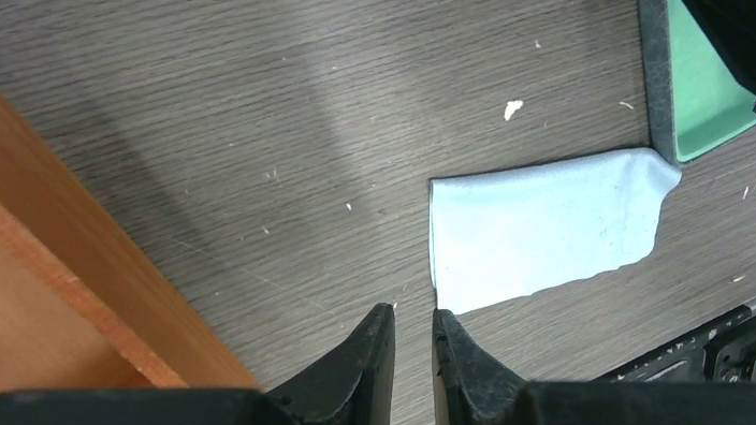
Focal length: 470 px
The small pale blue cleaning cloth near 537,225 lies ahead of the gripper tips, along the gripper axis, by 0.081 metres.
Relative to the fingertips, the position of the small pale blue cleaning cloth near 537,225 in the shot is higher.
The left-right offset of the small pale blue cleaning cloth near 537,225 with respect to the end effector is 0.062 metres right.
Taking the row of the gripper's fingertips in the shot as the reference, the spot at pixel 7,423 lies below it.
